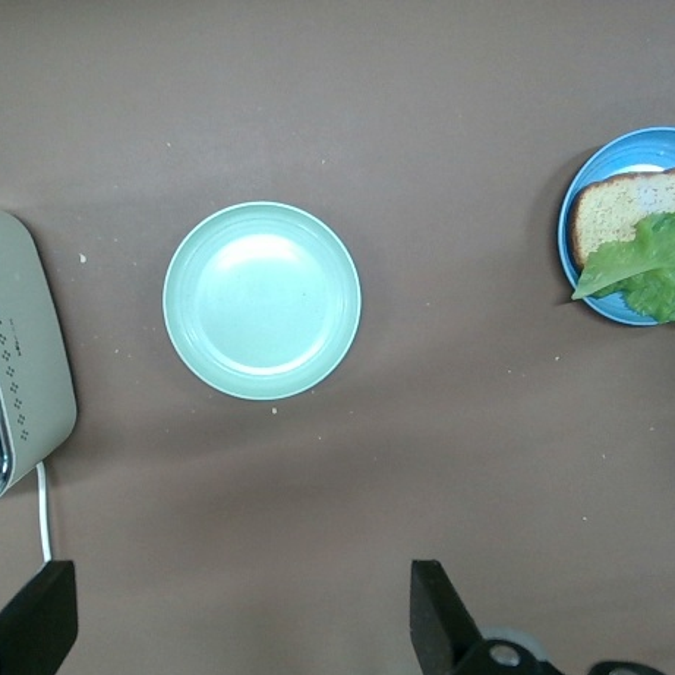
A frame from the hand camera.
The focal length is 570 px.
I need the width of the blue plate at 262,293. -> 198 mm.
what is distance between the lettuce at 672,274 and the blue plate at 262,293 -> 416 mm.
Give me the depth of the lettuce. -> 568 mm.
